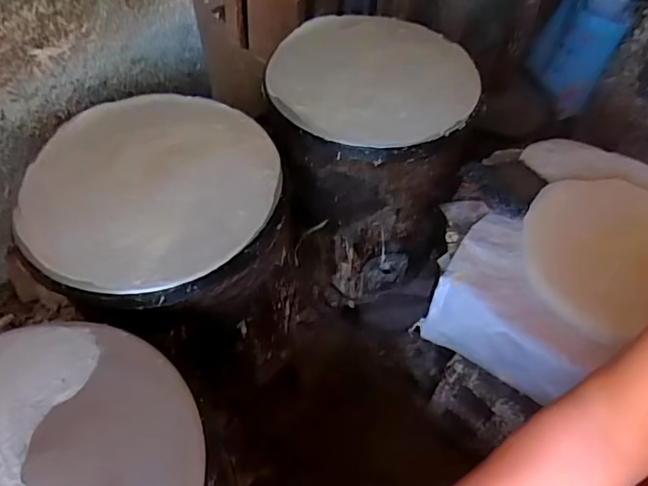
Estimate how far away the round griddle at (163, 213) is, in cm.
70.9
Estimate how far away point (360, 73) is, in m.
0.834
